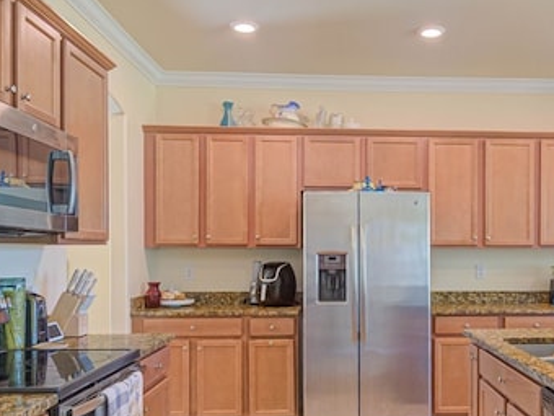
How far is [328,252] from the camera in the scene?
368 centimetres

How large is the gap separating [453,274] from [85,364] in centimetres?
313

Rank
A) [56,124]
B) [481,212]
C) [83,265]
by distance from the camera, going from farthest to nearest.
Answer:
[481,212]
[83,265]
[56,124]

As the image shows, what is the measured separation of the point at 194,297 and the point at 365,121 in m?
2.06

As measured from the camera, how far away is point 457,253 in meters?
4.26

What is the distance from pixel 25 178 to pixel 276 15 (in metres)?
1.84

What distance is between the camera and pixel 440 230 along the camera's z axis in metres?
4.01

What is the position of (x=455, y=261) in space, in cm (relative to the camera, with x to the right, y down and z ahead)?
(153, 46, 427)

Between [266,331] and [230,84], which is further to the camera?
[230,84]

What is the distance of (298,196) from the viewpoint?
4154 millimetres

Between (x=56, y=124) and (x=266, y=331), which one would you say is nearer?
(x=56, y=124)

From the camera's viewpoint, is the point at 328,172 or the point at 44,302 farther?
the point at 328,172

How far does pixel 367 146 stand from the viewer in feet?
13.5

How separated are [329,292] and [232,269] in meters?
1.09

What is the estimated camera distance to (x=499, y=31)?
10.8ft

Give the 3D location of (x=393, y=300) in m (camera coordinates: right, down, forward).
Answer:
(0.83, 0.66, 3.60)

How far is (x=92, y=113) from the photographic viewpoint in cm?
282

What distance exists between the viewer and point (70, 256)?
321 centimetres

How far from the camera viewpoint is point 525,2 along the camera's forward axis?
2.86 m

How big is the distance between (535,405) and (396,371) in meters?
1.90

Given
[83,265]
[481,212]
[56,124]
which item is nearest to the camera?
[56,124]

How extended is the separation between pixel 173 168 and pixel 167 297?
39.5 inches

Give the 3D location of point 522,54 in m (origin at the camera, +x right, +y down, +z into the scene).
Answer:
(1.81, -1.14, 3.65)
